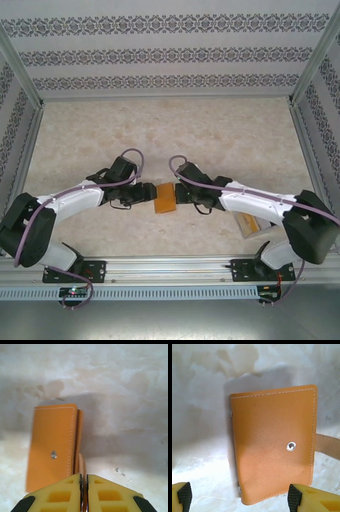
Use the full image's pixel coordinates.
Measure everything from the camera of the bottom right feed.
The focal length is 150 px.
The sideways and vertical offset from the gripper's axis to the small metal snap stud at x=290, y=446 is 5 cm right and 0 cm up.
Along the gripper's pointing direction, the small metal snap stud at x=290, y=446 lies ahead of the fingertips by 5 cm.
